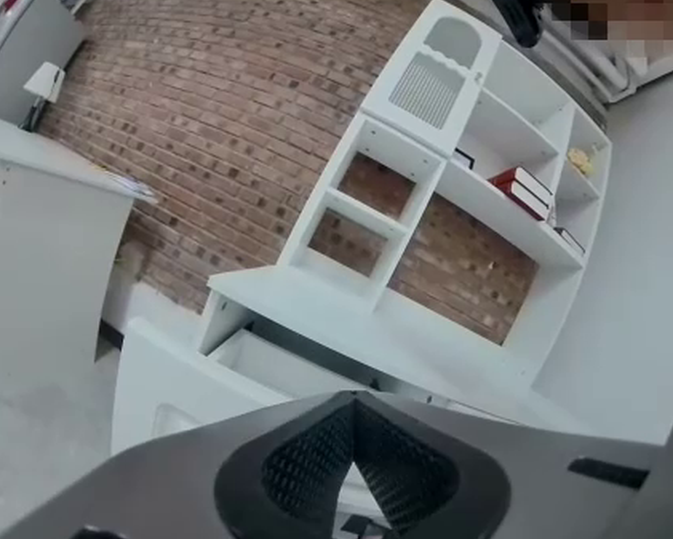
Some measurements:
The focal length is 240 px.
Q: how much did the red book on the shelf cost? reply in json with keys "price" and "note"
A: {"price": null, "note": "can't tell the price from a photo"}
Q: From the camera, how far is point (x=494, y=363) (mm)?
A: 825mm from the camera.
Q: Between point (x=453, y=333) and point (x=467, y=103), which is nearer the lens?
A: Looks like point (x=467, y=103).
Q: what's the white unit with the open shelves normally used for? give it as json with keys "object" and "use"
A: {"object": "white shelving unit", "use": "storing and displaying things"}
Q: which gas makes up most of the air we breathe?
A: nitrogen
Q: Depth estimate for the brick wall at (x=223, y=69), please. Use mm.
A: 902mm, roughly.
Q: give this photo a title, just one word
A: furniture
